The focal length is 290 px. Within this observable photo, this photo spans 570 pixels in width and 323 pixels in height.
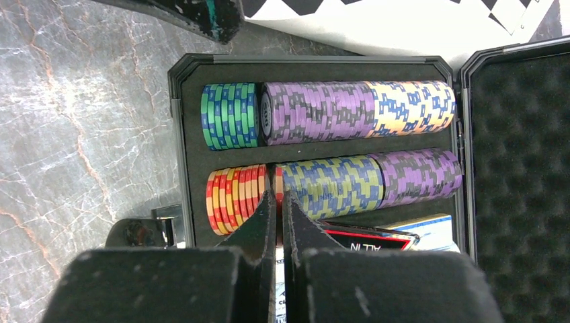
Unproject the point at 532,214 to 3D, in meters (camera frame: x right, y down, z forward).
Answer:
(0.197, 0.041, 0.228)

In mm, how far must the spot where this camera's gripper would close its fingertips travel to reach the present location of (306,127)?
49

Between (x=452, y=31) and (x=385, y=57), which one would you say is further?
(x=452, y=31)

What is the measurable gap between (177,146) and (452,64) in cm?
21.6

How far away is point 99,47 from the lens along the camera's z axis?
0.200 metres

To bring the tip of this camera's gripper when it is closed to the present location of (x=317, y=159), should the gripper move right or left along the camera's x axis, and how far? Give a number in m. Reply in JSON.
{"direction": "right", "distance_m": 0.024}

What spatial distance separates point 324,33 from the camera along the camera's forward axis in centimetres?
21.1

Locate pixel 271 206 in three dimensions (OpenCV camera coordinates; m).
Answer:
(-0.005, 0.017, 0.115)

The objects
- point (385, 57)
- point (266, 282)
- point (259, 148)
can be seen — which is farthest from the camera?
point (385, 57)

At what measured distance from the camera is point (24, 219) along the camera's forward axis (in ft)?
0.625

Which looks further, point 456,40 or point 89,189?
point 456,40

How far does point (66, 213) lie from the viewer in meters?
0.198

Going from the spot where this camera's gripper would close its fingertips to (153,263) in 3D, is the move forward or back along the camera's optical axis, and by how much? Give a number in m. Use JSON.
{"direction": "back", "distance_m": 0.117}

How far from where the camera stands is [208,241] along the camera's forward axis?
0.174m

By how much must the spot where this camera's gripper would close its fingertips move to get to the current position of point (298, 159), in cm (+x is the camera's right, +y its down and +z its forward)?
(1.1, -1.9, 4.0)

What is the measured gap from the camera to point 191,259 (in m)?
0.033

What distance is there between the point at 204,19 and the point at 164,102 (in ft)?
0.446

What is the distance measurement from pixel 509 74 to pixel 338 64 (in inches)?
5.58

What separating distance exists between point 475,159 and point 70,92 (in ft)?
1.017

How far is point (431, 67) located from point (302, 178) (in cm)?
13.8

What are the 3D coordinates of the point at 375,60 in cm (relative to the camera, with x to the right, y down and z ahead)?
(6.5, -7.2, 20.4)

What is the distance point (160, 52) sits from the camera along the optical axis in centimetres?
21.2

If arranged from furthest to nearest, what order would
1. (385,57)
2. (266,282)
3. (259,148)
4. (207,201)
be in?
1. (385,57)
2. (259,148)
3. (207,201)
4. (266,282)

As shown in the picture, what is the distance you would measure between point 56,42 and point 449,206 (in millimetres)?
305

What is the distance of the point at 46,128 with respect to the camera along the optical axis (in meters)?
0.193

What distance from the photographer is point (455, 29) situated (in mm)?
242
